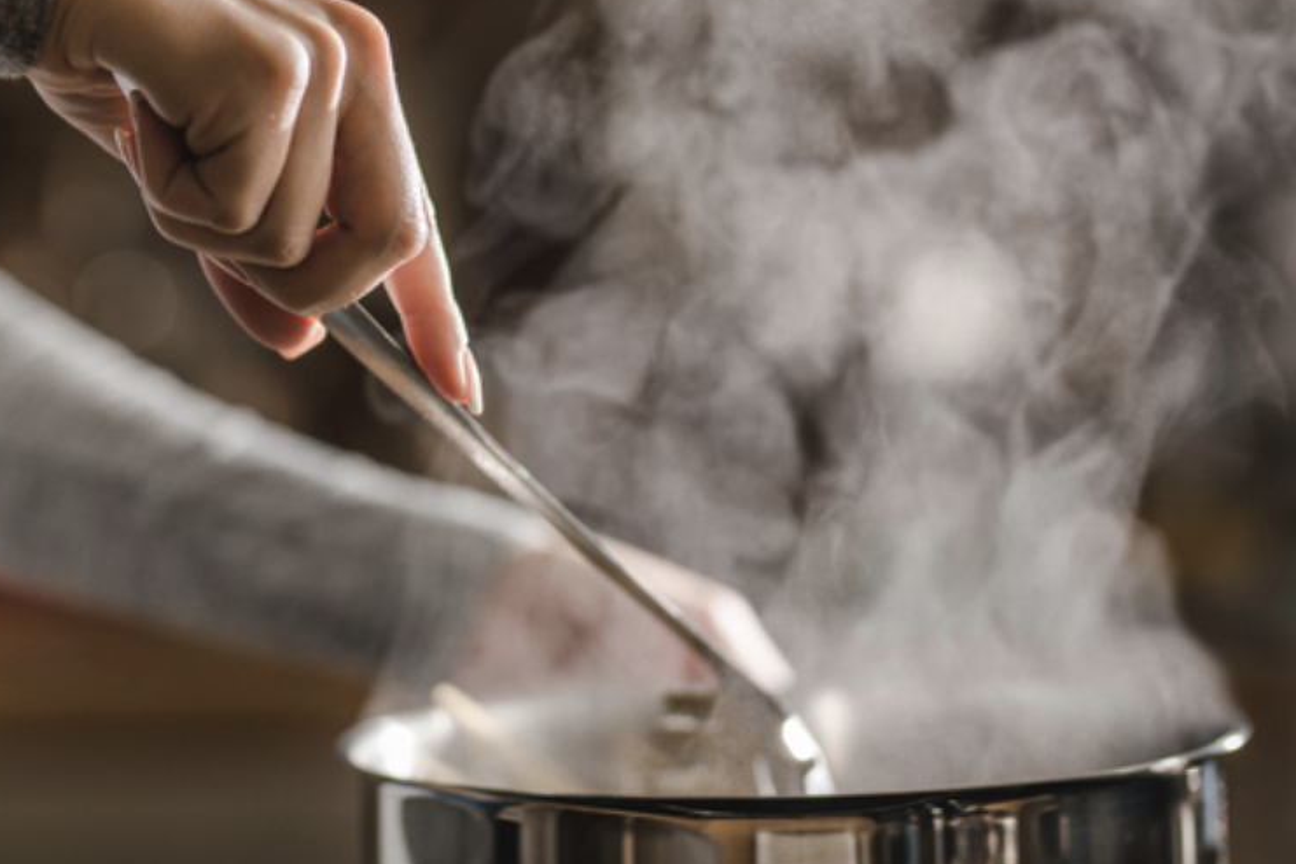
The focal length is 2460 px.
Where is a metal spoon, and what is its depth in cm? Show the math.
Location: (737, 689)
Edges: (336, 310), (833, 791)
Size in the image = √((833 − 336)² + (791 − 310)²) = 692 px
Actual size ≈ 22.5 cm
Distance = focal length × actual size / size in the image = 2460 × 22.5 / 692 = 80.0 cm
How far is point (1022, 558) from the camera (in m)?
1.145
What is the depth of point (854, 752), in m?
0.869
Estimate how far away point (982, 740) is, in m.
0.834
